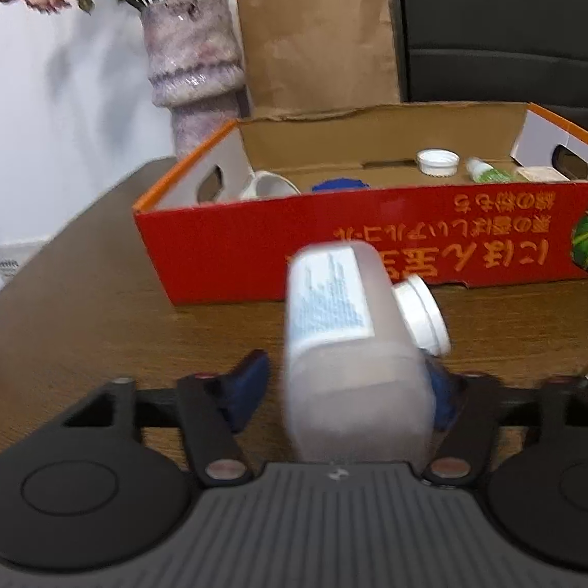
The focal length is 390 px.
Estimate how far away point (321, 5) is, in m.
0.408
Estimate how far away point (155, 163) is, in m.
0.563
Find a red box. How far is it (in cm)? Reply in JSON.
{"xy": [393, 249], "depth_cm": 20.7}
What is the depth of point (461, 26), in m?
0.364
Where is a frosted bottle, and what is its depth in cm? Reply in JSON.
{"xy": [342, 331], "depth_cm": 11.0}
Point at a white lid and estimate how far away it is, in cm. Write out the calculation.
Position in the image: (439, 161)
Opposite edges: (416, 162), (459, 162)
Span in pixels = 459 - 416 = 43 px
Actual span ≈ 4.4 cm
Distance = focal length · actual span / span in pixels = 390 · 4.4 / 43 = 39.9 cm
